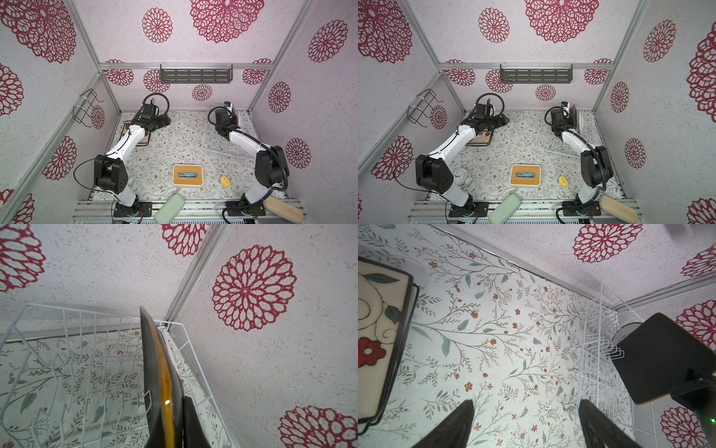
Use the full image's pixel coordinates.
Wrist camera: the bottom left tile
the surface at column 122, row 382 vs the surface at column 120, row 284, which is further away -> The surface at column 120, row 284.
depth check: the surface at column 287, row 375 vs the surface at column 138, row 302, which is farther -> The surface at column 138, row 302.
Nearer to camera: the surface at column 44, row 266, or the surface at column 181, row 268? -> The surface at column 44, row 266.
